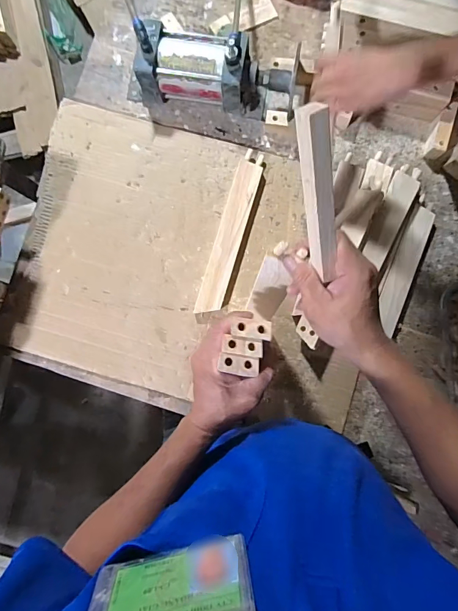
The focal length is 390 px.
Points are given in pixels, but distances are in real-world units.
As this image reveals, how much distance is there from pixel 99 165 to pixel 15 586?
657mm

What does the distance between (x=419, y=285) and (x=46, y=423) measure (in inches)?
54.39

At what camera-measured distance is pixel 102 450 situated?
1.430 m

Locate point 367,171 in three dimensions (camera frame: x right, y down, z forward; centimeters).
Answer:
(24.8, -23.9, 70.4)

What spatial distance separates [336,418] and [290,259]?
0.396 m

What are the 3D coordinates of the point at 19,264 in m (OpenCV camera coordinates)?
(-0.399, -0.079, 0.750)

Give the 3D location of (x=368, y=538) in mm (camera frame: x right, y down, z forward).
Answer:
(106, 176, 297)

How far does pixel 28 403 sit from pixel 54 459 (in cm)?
23.9

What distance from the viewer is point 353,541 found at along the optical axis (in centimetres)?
28.7

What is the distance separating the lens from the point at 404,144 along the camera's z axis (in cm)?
74.4

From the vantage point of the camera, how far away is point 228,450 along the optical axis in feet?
1.547

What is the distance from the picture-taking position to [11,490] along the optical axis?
145.4 centimetres

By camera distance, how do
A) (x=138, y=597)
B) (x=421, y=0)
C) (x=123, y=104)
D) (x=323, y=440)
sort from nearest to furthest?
(x=138, y=597)
(x=323, y=440)
(x=421, y=0)
(x=123, y=104)

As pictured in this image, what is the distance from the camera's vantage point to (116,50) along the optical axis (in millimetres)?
771

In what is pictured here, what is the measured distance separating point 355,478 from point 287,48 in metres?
0.771

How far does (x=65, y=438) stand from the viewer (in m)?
1.508

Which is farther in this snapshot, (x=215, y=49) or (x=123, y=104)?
(x=123, y=104)

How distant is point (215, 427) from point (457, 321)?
0.492 meters

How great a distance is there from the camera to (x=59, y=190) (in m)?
0.743

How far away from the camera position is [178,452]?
18.11 inches

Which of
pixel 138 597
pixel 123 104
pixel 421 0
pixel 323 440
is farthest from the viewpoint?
pixel 123 104

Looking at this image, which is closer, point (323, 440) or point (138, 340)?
point (323, 440)
